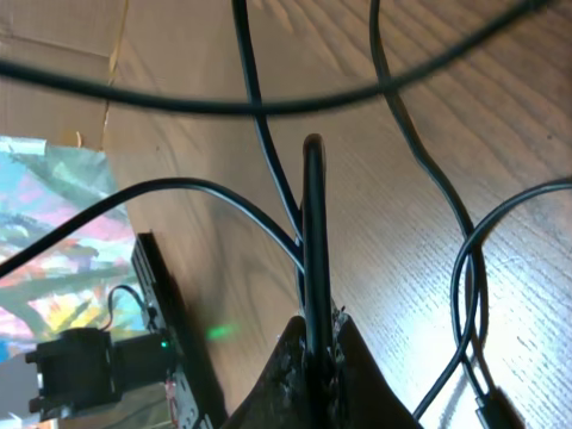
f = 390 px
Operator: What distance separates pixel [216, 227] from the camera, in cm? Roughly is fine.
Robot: 46 centimetres
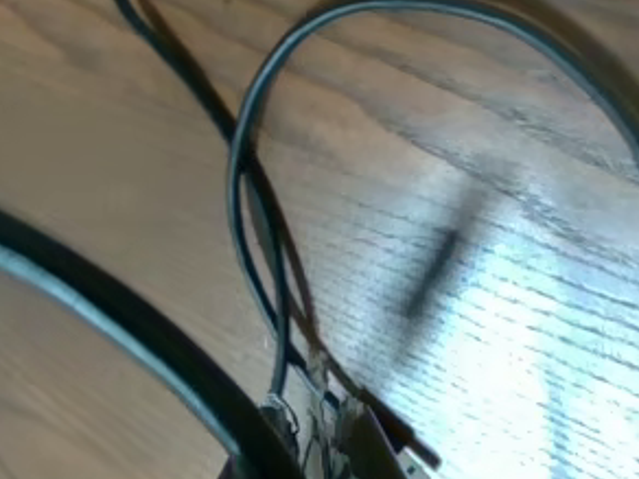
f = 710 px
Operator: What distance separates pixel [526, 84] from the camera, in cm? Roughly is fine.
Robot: 17 centimetres
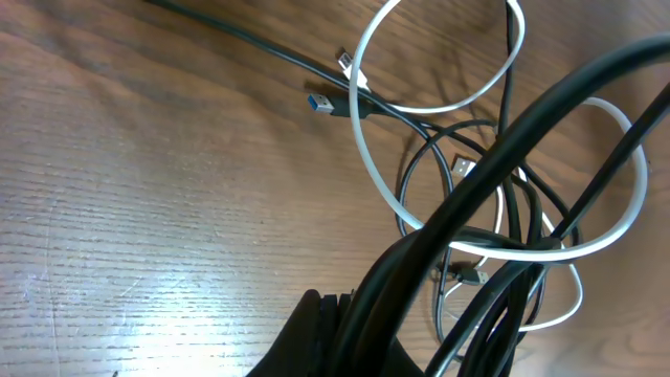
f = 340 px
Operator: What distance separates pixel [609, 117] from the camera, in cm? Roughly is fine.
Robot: 37 centimetres
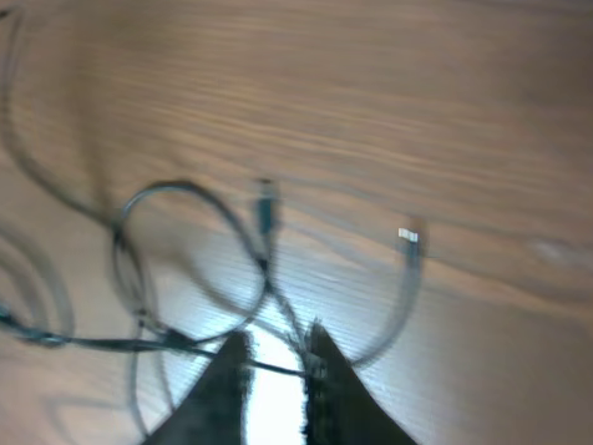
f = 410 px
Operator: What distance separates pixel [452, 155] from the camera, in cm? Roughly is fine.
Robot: 28 centimetres
